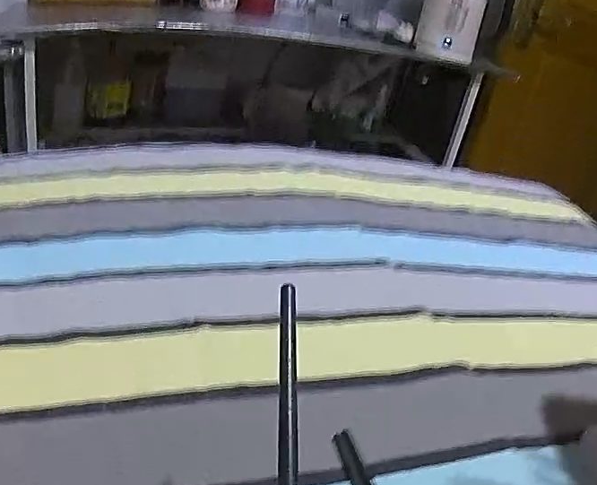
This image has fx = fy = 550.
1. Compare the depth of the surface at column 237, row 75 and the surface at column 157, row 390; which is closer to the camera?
The surface at column 157, row 390.
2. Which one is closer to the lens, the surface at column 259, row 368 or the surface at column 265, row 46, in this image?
The surface at column 259, row 368.
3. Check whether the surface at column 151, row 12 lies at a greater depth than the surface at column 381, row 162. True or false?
True.
